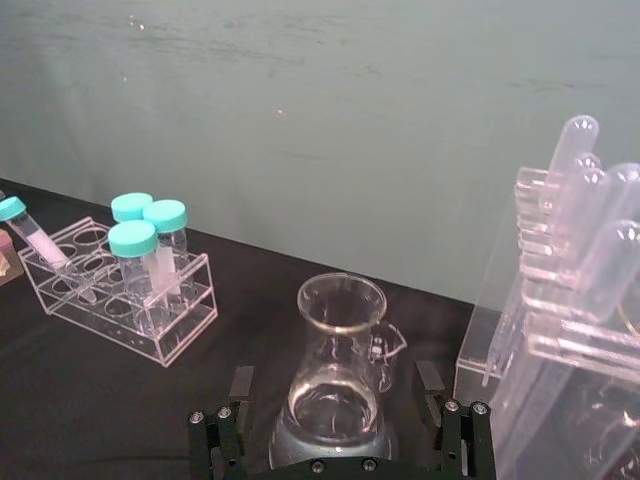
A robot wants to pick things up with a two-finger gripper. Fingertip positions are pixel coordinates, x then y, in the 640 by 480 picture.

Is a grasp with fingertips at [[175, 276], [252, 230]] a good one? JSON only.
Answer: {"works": false, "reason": "misses"}

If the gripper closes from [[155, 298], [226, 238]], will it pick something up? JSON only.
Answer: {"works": false, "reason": "misses"}

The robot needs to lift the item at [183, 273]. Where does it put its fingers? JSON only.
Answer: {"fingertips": [[105, 254], [202, 232]]}

